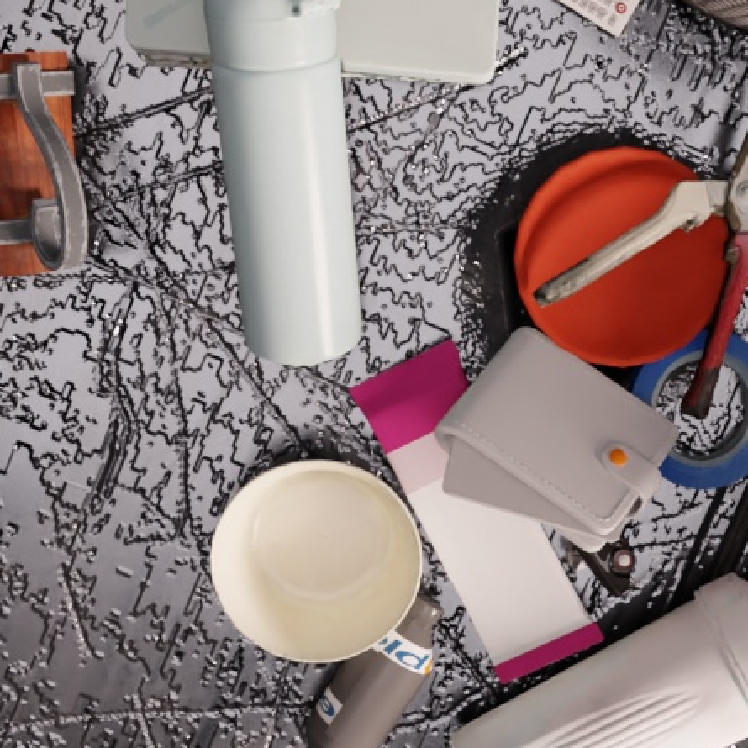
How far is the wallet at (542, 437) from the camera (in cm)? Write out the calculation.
Edge pixels: (462, 394), (637, 511)
True span: about 11.6 cm
Span in pixels = sqrt((637 - 462)^2 + (511 - 394)^2) = 211 px
Focal length: about 1540 px
Distance from the camera = focal length * true span / span in pixels = 1540 * 11.6 / 211 = 84.7 cm
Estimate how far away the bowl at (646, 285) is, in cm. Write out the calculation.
Edge pixels: (621, 145), (621, 368)
True span: about 12.7 cm
Span in pixels = 368 - 145 = 223 px
Distance from the camera = focal length * true span / span in pixels = 1540 * 12.7 / 223 = 87.7 cm
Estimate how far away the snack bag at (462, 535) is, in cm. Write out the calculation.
Edge pixels: (399, 362), (552, 664)
True span: about 19.7 cm
Span in pixels = sqrt((552 - 399)^2 + (664 - 362)^2) = 339 px
Distance from the camera = focal length * true span / span in pixels = 1540 * 19.7 / 339 = 89.5 cm
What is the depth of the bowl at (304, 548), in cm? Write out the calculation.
Edge pixels: (209, 560), (424, 560)
True span: about 12.2 cm
Span in pixels = 424 - 209 = 215 px
Distance from the camera = focal length * true span / span in pixels = 1540 * 12.2 / 215 = 87.4 cm
